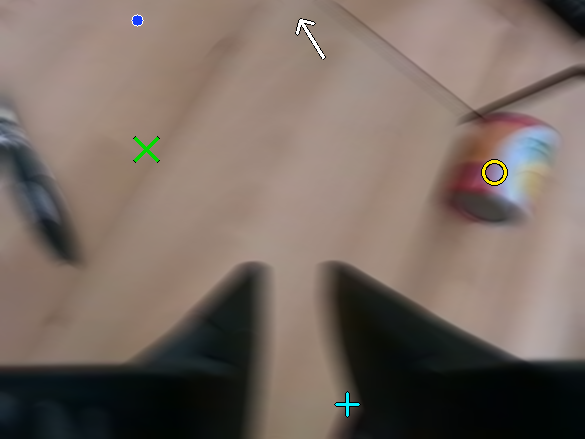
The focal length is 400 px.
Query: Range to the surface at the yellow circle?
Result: 347 millimetres
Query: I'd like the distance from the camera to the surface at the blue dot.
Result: 302 millimetres
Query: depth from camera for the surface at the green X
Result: 293 millimetres
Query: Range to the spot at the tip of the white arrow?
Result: 306 millimetres
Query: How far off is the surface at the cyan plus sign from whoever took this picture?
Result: 279 millimetres
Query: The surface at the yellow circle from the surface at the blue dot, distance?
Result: 319 millimetres
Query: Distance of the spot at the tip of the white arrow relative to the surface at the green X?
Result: 155 millimetres
